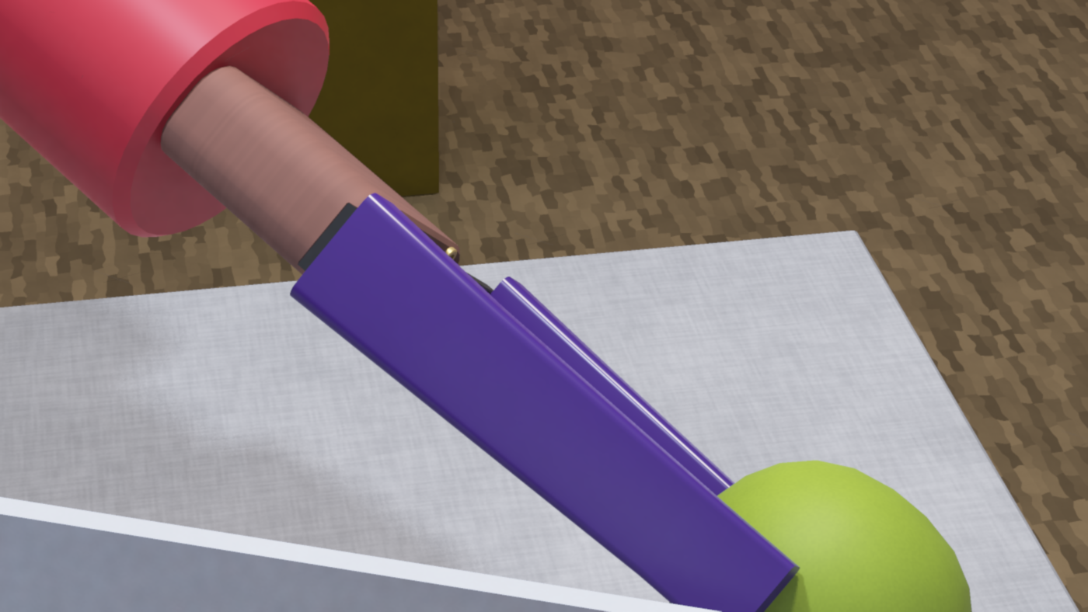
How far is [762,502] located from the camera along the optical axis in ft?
1.769

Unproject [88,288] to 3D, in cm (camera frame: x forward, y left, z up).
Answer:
(220.9, 40.7, 1.6)

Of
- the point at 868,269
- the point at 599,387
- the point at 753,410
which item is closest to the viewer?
the point at 599,387

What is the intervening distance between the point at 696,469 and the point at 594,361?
0.041 metres

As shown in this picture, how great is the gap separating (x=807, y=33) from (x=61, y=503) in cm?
195.0

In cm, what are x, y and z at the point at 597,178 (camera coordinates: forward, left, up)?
(239.0, -5.2, 12.4)

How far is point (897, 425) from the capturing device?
83.7 cm

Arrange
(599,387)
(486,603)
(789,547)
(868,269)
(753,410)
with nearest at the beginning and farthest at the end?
(486,603)
(789,547)
(599,387)
(753,410)
(868,269)

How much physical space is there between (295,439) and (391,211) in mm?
304

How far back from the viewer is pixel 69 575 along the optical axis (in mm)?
517

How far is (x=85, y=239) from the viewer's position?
228.0cm

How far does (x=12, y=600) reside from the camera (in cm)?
52.5

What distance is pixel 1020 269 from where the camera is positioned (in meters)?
2.262

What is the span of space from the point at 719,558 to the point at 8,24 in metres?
0.218

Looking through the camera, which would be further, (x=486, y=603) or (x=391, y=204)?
(x=391, y=204)

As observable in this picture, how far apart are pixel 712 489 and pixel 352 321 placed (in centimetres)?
11.8

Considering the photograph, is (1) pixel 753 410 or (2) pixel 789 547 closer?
(2) pixel 789 547

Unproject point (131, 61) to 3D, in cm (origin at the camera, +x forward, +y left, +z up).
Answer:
(58.1, 9.7, 5.8)

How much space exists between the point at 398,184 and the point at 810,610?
1.836 meters

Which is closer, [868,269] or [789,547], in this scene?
[789,547]

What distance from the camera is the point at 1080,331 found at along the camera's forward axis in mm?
2176

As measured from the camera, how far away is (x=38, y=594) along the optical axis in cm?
52.2

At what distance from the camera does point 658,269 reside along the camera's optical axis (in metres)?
0.919
